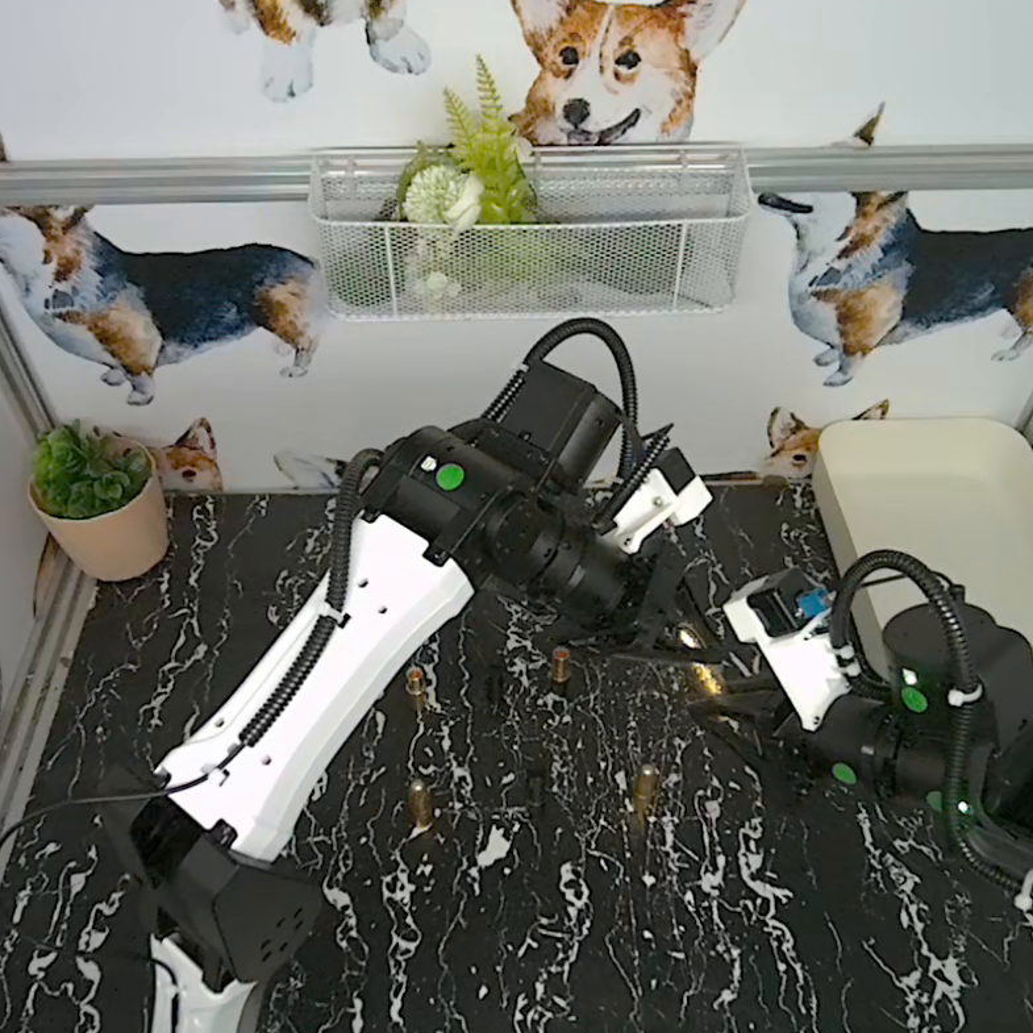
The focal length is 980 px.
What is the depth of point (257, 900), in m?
0.486
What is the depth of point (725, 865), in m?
0.927
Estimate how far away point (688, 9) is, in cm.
85.6
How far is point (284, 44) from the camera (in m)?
0.869
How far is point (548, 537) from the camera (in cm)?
59.5
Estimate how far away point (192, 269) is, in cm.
103.7
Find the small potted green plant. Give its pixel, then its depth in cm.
(100, 495), 105.2 cm
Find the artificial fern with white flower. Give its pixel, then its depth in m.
(477, 174), 0.832 m
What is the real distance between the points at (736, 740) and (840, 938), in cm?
33.9
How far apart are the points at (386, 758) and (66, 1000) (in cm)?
34.9
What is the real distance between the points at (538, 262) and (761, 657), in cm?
45.5
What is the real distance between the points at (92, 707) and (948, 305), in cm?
102.8
